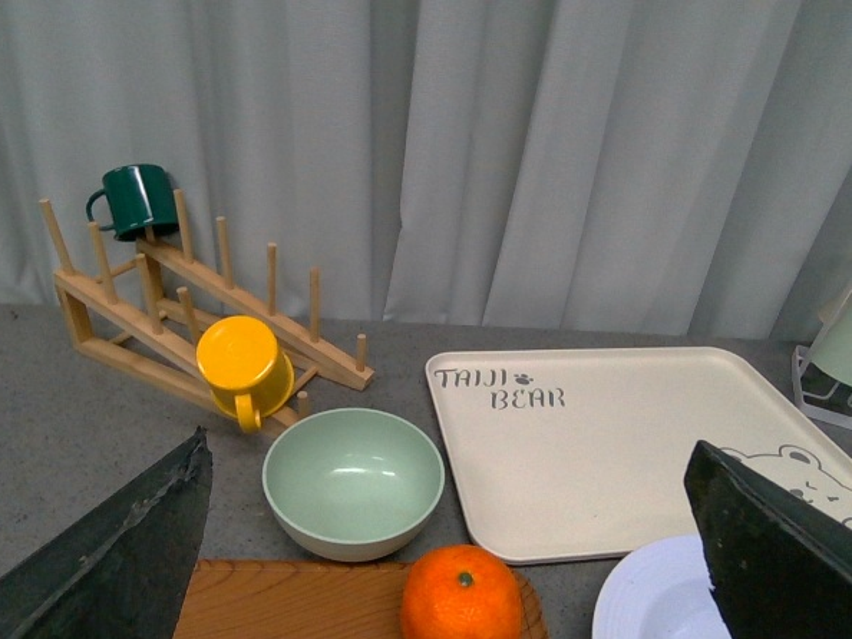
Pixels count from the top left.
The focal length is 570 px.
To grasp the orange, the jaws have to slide right.
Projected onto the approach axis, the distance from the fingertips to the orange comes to 4.8 inches.
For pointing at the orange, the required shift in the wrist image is down.
